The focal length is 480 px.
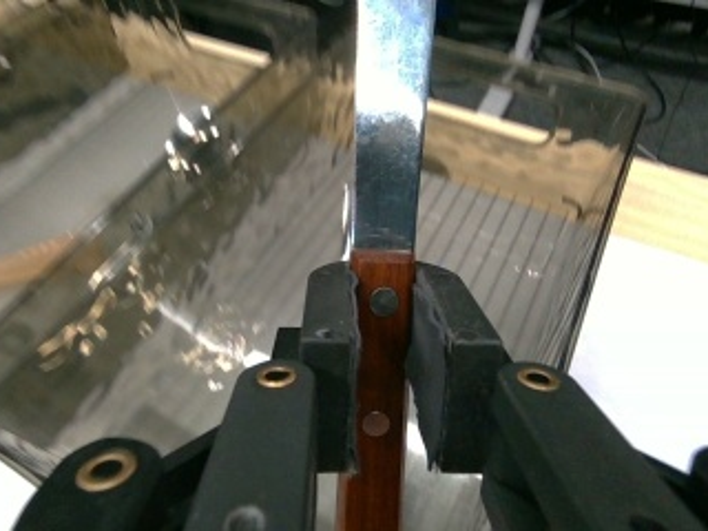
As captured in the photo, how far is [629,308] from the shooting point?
246 millimetres

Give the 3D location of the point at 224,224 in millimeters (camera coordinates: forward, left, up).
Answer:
(222, 61, 19)

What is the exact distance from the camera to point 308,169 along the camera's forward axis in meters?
0.280

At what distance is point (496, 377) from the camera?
0.231ft

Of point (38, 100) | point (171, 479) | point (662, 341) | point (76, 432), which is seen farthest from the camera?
point (38, 100)

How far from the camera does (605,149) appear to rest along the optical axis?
25.2 cm

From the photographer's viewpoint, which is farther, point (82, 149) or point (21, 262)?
point (82, 149)

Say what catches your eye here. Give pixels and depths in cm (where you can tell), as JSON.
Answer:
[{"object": "table knife", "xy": [392, 167], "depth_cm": 8.8}, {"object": "smoky clear plastic bin", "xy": [516, 189]}]

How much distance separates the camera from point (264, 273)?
0.259m

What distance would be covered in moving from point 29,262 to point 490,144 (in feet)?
0.870

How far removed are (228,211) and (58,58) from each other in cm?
19.5

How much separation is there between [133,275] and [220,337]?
6.7cm

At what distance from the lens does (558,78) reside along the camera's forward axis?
0.779 feet

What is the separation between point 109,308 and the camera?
0.176 m

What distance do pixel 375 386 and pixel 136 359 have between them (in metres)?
0.148

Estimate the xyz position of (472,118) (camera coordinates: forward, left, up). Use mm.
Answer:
(276, -67, 84)

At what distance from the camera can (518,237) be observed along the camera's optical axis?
0.901ft

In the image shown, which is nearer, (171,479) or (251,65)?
(171,479)
